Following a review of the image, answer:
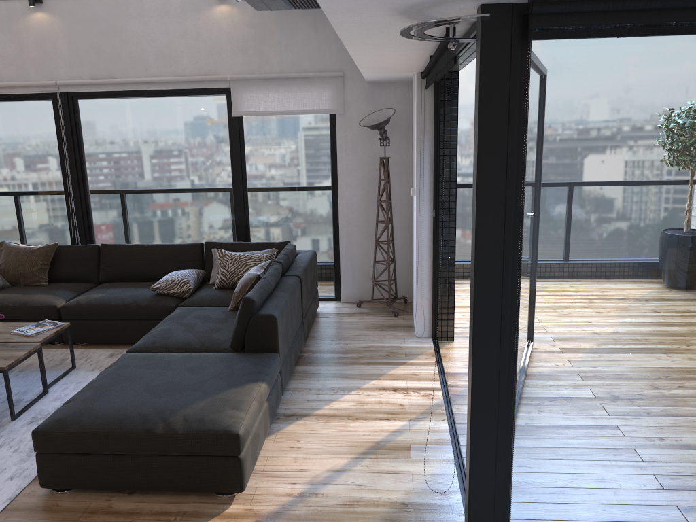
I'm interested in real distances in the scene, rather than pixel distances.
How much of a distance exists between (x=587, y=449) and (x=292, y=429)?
5.64 ft

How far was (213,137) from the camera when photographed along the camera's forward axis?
18.7 feet

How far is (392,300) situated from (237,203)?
69.0 inches

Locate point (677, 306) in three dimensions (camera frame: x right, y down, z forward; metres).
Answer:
(1.16, 0.13, 2.12)

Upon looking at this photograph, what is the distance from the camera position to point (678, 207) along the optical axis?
2.04m

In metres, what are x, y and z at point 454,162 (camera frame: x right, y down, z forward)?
(0.80, -0.81, 4.55)

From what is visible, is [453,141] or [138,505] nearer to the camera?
[138,505]

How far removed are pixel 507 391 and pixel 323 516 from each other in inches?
41.8

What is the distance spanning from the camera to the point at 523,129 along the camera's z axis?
2.00m

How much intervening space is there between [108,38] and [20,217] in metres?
2.00

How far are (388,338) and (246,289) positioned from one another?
1233 mm

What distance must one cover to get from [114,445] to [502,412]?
1.76m

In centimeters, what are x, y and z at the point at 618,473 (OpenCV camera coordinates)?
(103, 77, 229)

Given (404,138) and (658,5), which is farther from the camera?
(404,138)

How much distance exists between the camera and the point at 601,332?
7.09 feet

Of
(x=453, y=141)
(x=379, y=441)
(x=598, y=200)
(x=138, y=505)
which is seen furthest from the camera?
(x=453, y=141)

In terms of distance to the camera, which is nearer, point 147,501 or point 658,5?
point 658,5

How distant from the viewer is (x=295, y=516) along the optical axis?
269 cm

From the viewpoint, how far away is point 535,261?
212 centimetres

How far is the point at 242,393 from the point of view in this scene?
122 inches

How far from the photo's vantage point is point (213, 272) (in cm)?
520

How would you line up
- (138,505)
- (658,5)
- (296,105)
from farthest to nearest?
(296,105)
(138,505)
(658,5)

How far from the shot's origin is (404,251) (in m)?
5.74
